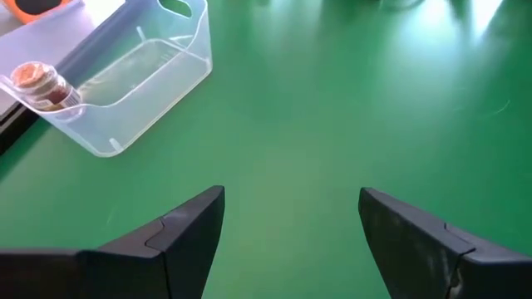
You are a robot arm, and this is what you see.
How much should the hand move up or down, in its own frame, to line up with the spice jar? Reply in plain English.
Viewed through the wrist-mounted camera, the spice jar is displaced vertically from the gripper's boresight by 1.0 inches up.

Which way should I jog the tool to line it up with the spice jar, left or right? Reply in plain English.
The lateral correction needed for the spice jar is to the left.

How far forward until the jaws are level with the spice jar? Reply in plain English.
Projected onto the approach axis, the distance from the fingertips to the spice jar comes to 6.7 inches.

